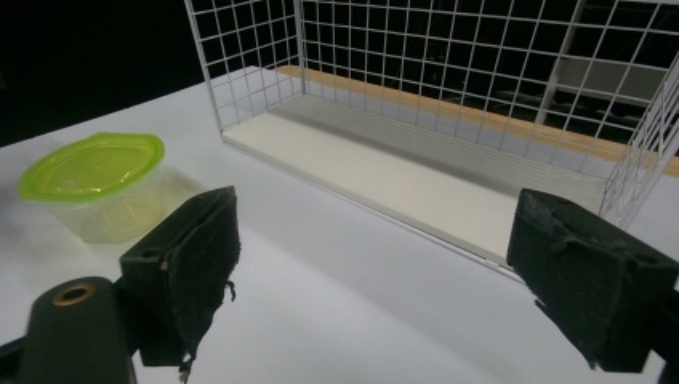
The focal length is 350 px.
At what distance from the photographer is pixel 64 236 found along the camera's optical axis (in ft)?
1.012

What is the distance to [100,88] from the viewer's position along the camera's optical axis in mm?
594

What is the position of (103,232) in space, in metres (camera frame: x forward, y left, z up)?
(0.305, 0.208, -0.036)

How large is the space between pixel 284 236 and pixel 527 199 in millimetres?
244

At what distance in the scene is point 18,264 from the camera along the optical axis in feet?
0.925

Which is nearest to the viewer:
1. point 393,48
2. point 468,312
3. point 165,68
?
point 468,312

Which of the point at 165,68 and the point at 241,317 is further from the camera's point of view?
the point at 165,68

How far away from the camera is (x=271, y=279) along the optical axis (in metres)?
0.265

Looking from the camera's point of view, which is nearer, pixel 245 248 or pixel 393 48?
pixel 245 248

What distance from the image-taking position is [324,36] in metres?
0.557

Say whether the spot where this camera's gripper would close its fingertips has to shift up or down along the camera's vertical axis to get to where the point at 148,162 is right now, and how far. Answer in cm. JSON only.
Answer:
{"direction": "up", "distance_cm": 3.1}

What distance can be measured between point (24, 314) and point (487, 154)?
422 millimetres

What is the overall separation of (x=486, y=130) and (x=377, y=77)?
19.4 centimetres

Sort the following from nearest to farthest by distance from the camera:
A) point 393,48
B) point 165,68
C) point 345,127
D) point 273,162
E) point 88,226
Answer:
point 88,226
point 273,162
point 345,127
point 393,48
point 165,68

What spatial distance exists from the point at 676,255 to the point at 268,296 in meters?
0.318

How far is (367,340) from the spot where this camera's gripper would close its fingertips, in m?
0.144

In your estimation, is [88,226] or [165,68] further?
[165,68]

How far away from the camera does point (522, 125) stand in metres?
0.432

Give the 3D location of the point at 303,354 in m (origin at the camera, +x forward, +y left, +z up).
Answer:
(0.218, 0.022, -0.102)

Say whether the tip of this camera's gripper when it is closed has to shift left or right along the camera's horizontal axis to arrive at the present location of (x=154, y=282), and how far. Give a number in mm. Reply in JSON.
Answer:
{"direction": "left", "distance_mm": 43}

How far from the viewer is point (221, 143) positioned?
1.430 ft

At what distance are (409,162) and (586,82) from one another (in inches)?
7.80

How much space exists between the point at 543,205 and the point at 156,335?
0.084 m

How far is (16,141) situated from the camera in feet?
1.709

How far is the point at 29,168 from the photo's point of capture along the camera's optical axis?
278 mm

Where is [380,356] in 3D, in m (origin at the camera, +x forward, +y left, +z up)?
(0.216, -0.026, -0.103)

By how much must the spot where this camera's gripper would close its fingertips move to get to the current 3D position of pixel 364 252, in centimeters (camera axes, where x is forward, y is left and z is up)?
(17.4, -1.2, -4.3)
